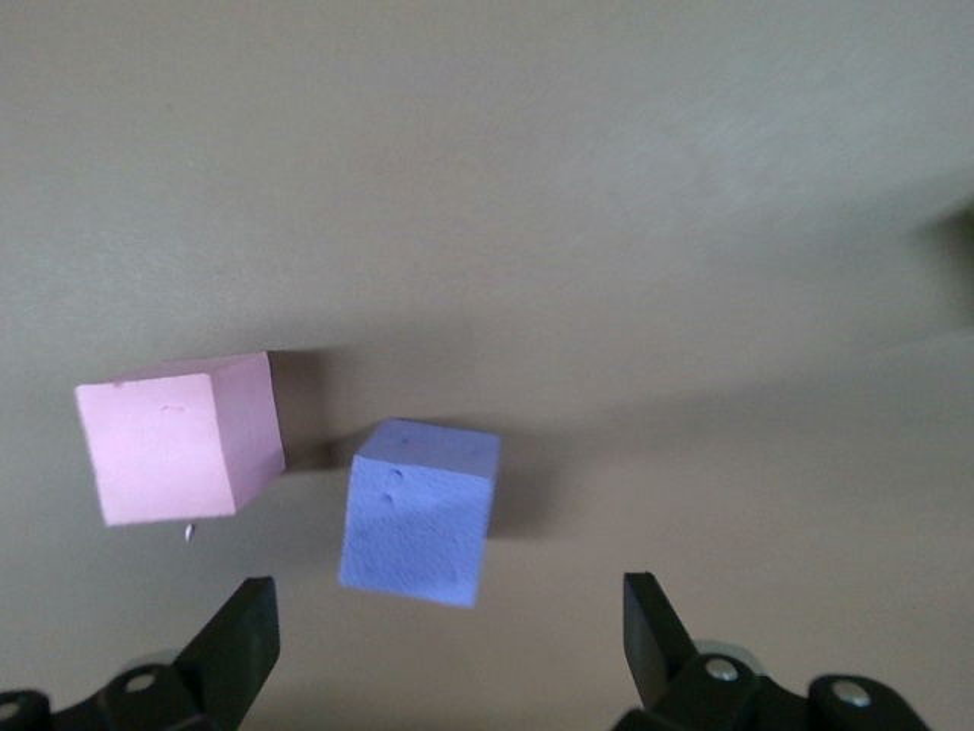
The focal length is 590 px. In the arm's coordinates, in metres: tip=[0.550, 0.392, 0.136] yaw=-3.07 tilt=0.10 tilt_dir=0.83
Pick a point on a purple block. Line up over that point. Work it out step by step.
Purple block: at (419, 513)
Spot straight below the gripper: (474, 488)
Gap right in the picture ≈ -0.022 m
Gap up in the picture ≈ -0.010 m
Picture right, in the arm's axes = (cos(yaw), sin(yaw)) = (cos(-3.07), sin(-3.07)) = (-0.997, -0.072)
Picture up, in the arm's axes = (-sin(yaw), cos(yaw)) = (0.072, -0.997)
Move = gap right × picture right + gap up × picture up = -0.022 × (-0.997, -0.072) + (-0.010) × (0.072, -0.997) = (0.021, 0.012) m
Goal = tip + move = (0.550, 0.392) + (0.021, 0.012) = (0.571, 0.404) m
Length of the move = √(0.021² + 0.012²) = 0.024 m
Already lined up (within 0.02 m)? 0.024 ≥ 0.02, so no
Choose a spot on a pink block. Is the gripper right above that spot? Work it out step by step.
Pink block: at (180, 436)
Spot straight below the gripper: (474, 488)
Gap right in the picture ≈ -0.123 m
Gap up in the picture ≈ 0.019 m
Picture right, in the arm's axes = (cos(yaw), sin(yaw)) = (cos(-3.07), sin(-3.07)) = (-0.997, -0.072)
Picture up, in the arm's axes = (-sin(yaw), cos(yaw)) = (0.072, -0.997)
Move = gap right × picture right + gap up × picture up = -0.123 × (-0.997, -0.072) + 0.019 × (0.072, -0.997) = (0.124, -0.010) m
Goal = tip + move = (0.550, 0.392) + (0.124, -0.010) = (0.674, 0.382) m
Length of the move = √(0.124² + (-0.010)²) = 0.124 m
Lined up (within 0.02 m)? 0.124 ≥ 0.02, so no
